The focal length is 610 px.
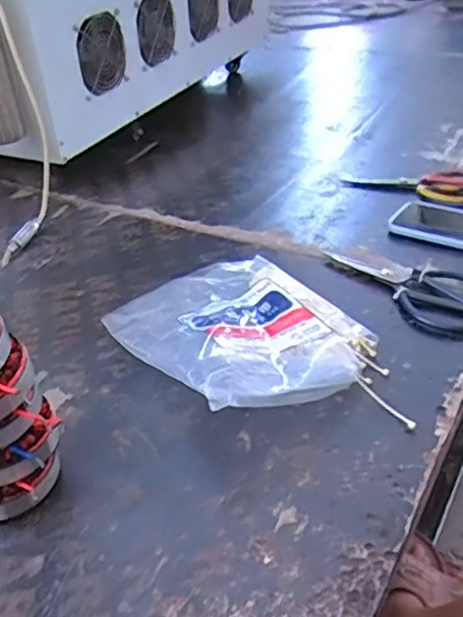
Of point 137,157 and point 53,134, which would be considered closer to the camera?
point 53,134

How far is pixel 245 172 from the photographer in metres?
0.971

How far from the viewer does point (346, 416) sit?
0.531 m

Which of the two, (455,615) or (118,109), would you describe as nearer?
(455,615)

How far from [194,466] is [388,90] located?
970mm

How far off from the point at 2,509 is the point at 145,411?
152 millimetres

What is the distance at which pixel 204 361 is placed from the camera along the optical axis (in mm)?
505

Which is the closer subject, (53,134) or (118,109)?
(53,134)

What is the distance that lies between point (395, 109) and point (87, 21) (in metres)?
0.557

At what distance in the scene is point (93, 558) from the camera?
1.421 feet

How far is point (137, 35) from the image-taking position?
101.4 centimetres

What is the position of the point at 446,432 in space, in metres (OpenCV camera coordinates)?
(0.171, 0.099, 0.511)

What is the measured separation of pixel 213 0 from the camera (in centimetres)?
120.1

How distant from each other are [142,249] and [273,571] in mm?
469

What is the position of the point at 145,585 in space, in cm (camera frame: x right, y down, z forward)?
(-5.9, 18.8, 41.4)

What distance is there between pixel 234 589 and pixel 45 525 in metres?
0.151

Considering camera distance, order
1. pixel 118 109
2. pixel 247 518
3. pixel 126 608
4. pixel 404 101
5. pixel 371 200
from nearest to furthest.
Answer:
pixel 126 608, pixel 247 518, pixel 371 200, pixel 118 109, pixel 404 101

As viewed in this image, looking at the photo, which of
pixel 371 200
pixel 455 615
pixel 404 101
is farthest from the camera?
pixel 404 101

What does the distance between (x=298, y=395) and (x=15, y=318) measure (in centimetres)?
34.0

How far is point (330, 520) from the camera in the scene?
1.474ft

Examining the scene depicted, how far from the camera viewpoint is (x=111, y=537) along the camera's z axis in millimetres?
448

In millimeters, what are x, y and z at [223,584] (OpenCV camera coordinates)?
(-6, 185, 414)

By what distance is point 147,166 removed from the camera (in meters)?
1.003
